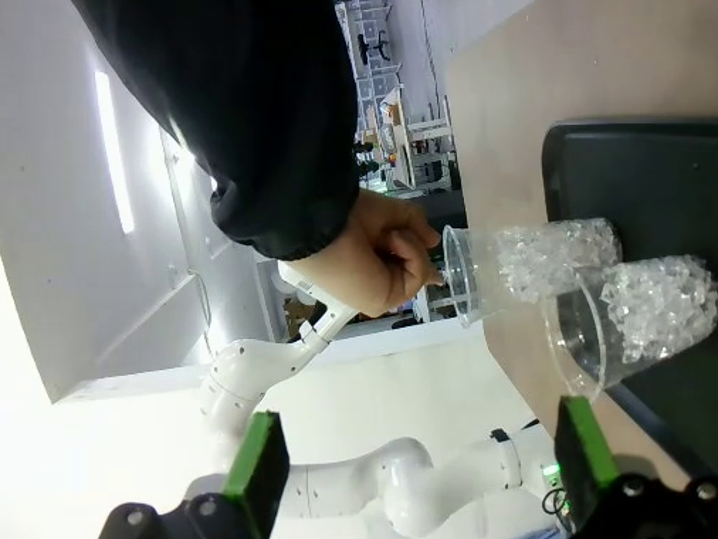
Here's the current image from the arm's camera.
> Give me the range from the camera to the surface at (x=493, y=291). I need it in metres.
Looks like 0.41 metres.
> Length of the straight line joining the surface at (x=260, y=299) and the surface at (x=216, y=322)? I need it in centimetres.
Close to 147 centimetres.
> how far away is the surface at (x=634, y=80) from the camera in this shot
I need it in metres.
Approximately 0.33 metres.
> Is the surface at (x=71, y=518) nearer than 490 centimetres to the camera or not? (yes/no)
Yes
